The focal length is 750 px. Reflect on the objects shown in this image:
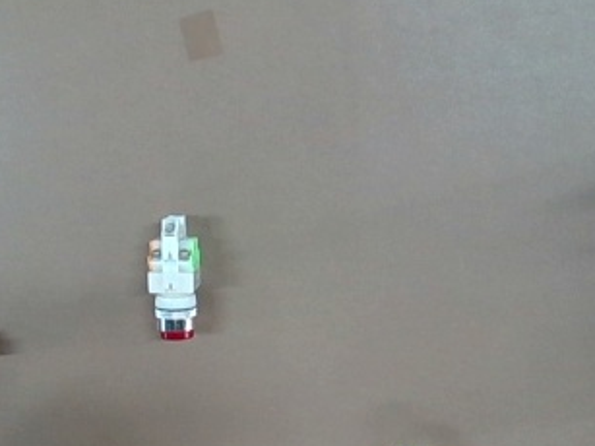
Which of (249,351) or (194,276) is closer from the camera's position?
(194,276)

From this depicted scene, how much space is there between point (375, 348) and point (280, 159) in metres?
0.147

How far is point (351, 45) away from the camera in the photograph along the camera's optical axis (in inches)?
20.03

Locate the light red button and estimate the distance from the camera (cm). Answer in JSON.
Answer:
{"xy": [175, 284], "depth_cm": 48.3}

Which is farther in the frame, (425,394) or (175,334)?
(425,394)

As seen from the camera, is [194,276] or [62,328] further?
[62,328]

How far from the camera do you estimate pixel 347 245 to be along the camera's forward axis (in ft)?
1.713

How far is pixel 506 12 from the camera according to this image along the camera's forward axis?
1.663 ft

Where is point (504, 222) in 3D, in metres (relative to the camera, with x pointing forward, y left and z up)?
(0.521, -0.140, 0.000)

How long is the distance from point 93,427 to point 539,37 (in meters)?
0.410

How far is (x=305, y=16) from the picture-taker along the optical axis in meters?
0.507

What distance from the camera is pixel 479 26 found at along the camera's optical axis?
1.666 ft

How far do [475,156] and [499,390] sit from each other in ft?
0.542

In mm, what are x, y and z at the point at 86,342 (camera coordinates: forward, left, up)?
(529, 152, -86)

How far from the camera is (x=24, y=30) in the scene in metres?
0.507

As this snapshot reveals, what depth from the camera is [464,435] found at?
536mm

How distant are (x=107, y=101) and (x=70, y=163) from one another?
50 mm

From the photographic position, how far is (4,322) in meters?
0.527
